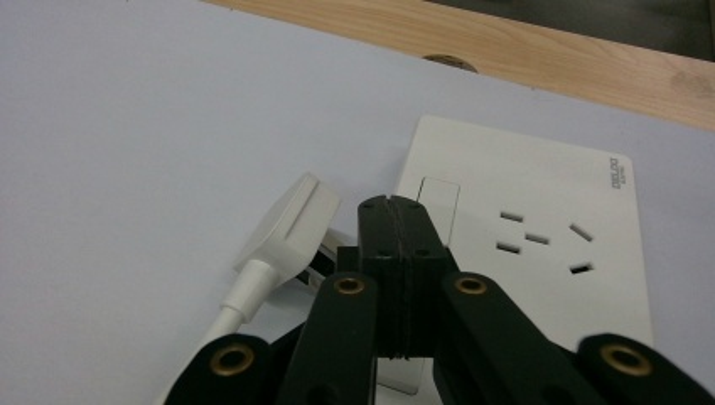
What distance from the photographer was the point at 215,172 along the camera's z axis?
17.2cm

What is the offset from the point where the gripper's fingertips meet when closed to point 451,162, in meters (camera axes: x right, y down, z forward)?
(0.028, -0.022, 0.030)

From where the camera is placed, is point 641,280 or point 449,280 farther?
point 641,280

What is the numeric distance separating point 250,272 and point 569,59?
250 mm

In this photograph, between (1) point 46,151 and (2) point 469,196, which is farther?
(1) point 46,151

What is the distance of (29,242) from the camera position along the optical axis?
0.154 m

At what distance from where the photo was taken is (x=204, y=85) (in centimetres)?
20.7

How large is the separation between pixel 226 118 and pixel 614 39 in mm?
1501

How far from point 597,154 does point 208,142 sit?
0.571 ft

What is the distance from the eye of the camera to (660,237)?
149mm

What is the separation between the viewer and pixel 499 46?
0.835 ft

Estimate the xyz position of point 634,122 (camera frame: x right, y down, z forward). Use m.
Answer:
(0.141, -0.040, 0.184)

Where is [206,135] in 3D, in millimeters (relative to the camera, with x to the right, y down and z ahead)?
(-76, -34, 185)

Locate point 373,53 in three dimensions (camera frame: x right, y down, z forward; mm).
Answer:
(10, -89, 219)

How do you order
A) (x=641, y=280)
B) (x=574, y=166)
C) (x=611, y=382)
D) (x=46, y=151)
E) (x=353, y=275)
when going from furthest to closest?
(x=46, y=151)
(x=574, y=166)
(x=641, y=280)
(x=353, y=275)
(x=611, y=382)

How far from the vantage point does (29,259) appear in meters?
0.150

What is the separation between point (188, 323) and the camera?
0.441 ft

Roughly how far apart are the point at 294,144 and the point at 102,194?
9.1 cm

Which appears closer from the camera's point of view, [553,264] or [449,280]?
[449,280]

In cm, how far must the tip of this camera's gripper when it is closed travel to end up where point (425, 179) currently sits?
3.4

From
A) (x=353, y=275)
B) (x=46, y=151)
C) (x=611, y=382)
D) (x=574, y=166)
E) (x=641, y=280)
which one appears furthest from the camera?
(x=46, y=151)

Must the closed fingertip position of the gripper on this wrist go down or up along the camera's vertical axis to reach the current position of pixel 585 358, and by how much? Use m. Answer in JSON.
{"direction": "down", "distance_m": 0.017}

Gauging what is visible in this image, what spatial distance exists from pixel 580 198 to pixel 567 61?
0.158 metres

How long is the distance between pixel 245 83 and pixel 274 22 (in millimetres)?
60

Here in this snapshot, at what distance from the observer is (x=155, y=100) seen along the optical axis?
20.1 cm

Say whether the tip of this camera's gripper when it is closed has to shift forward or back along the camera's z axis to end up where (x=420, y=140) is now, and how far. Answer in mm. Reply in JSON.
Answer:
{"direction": "forward", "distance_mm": 36}

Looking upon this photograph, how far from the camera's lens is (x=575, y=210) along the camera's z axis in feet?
0.425
